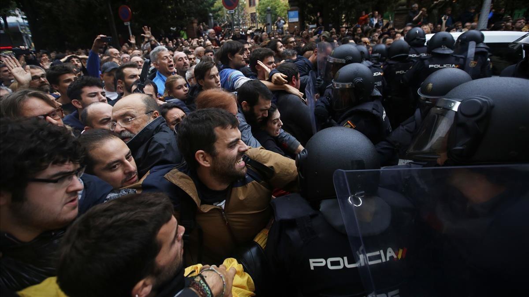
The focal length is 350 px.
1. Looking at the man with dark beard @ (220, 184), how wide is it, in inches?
21.1 inches.
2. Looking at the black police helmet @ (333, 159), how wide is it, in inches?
10.0 inches.
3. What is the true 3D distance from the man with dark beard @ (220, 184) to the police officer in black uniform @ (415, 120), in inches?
47.8 inches.
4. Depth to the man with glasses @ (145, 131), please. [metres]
1.506 metres.
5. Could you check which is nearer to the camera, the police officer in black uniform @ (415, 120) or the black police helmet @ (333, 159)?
The black police helmet.
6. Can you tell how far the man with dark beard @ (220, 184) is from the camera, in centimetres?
123.0 centimetres.
